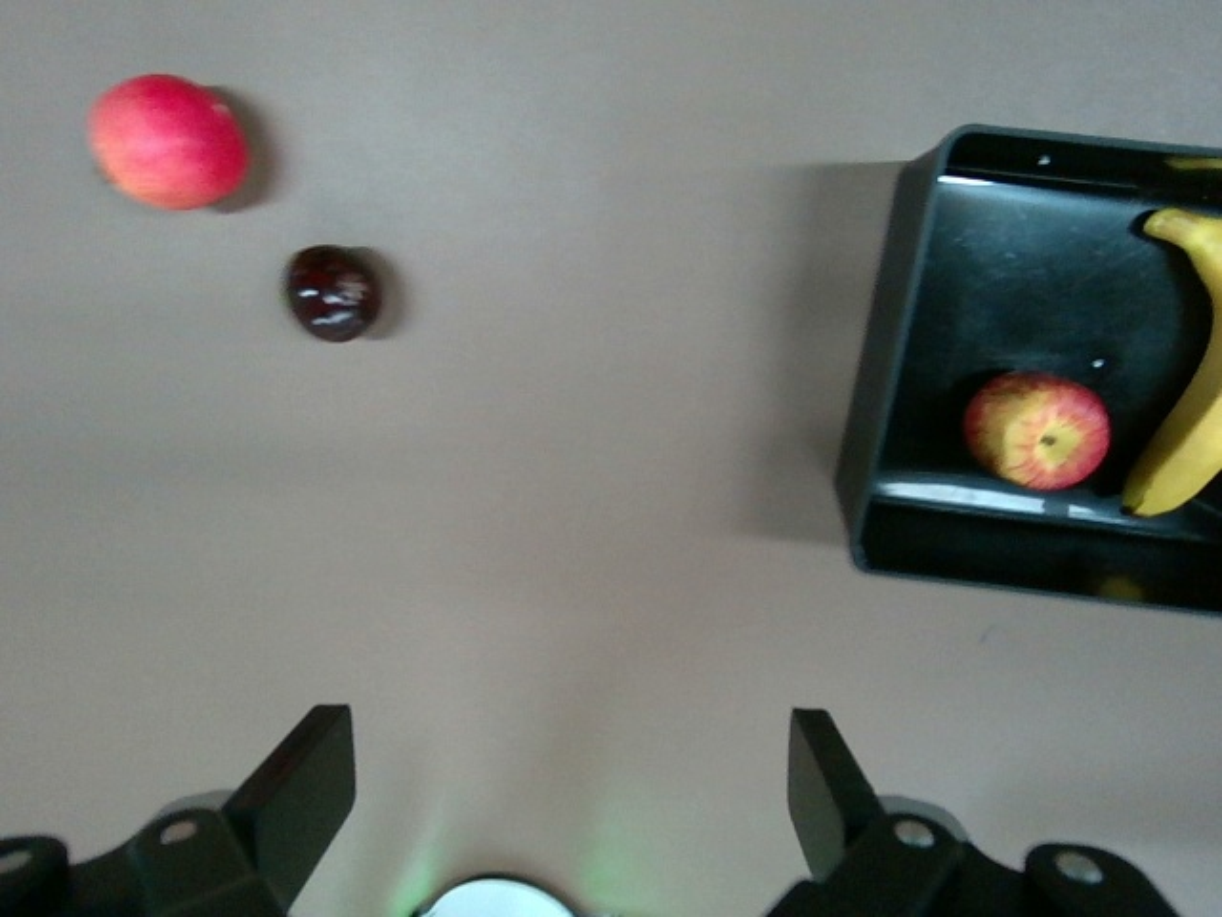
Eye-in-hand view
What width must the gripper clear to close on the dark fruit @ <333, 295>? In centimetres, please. 5.5
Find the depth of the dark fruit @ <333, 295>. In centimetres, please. 45.4
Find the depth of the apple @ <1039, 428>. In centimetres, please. 42.7
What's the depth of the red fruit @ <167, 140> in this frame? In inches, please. 16.5
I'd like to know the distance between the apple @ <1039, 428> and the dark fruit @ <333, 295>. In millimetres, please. 429
